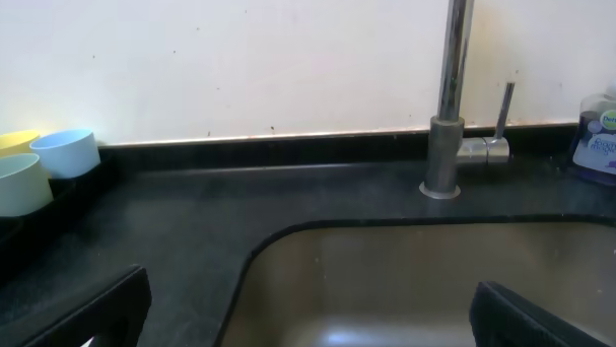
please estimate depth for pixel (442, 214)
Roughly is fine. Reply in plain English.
About 38 cm from the camera.
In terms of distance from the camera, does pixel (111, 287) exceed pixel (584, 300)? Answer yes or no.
No.
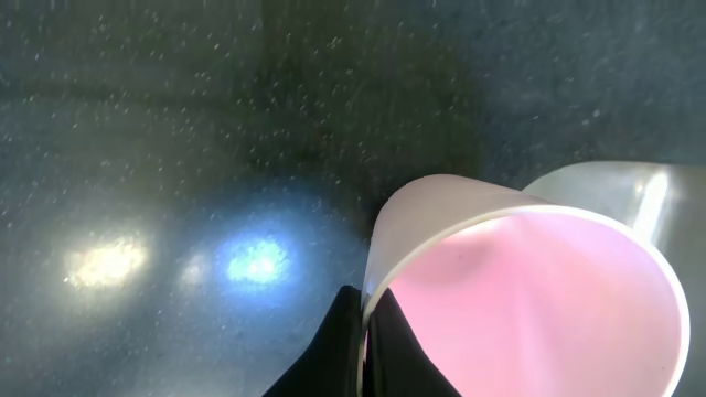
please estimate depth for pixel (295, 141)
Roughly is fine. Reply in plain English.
About 14 cm from the camera.
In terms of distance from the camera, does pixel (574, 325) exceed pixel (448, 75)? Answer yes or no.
No.
